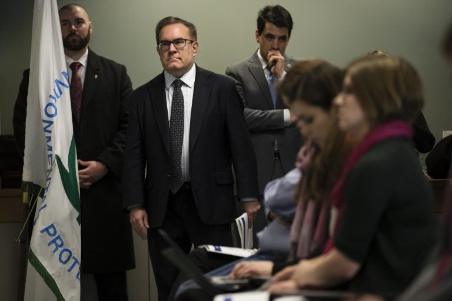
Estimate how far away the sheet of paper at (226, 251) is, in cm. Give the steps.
Edge pixels: (197, 247), (254, 254)
Real size: about 20.2 cm
Size in pixels = sqrt((254 - 197)^2 + (254 - 247)^2) = 57 px
Focal length: about 1420 px
Depth = focal length * real size / size in pixels = 1420 * 20.2 / 57 = 503.2 cm
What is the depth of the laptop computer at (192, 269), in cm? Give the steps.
Edge pixels: (157, 230), (216, 295)
Real size: about 23.4 cm
Size in pixels = sqrt((216 - 157)^2 + (295 - 230)^2) = 88 px
Depth = focal length * real size / size in pixels = 1420 * 23.4 / 88 = 377.6 cm
